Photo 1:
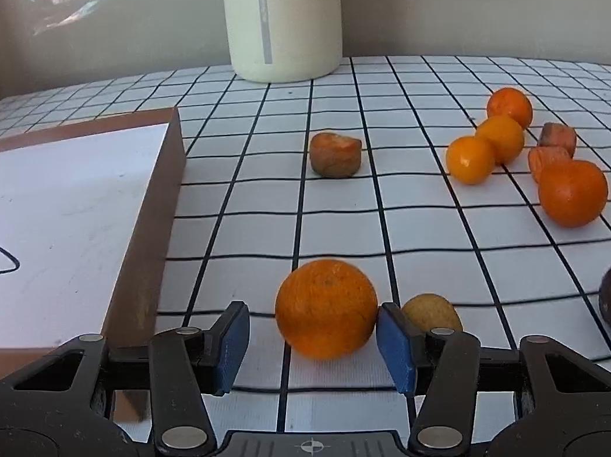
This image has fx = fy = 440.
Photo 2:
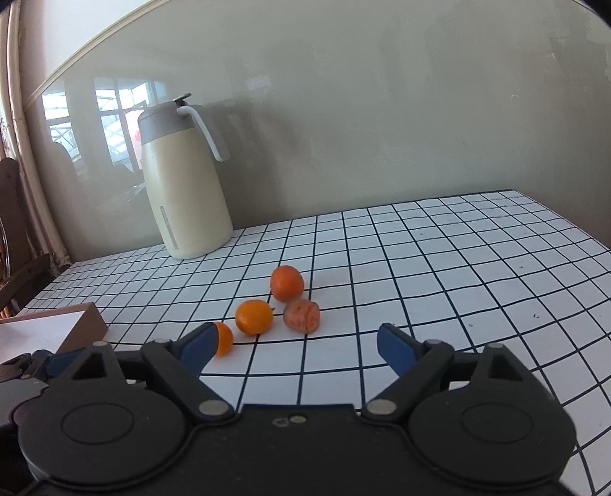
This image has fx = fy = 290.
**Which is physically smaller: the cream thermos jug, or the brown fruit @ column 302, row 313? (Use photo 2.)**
brown fruit

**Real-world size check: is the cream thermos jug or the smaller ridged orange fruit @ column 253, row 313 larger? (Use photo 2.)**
cream thermos jug

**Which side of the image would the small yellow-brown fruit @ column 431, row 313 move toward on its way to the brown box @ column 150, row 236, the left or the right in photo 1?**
left

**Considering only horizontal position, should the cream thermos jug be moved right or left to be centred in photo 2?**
right

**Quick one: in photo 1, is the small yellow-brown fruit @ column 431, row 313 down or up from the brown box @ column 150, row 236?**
down

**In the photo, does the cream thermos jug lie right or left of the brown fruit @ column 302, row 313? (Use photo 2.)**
left

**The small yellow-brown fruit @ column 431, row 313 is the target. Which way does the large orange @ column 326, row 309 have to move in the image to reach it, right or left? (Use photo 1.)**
right

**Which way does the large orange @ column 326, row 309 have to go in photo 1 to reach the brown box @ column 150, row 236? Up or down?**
up

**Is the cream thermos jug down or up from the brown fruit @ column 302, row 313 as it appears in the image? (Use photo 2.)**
up

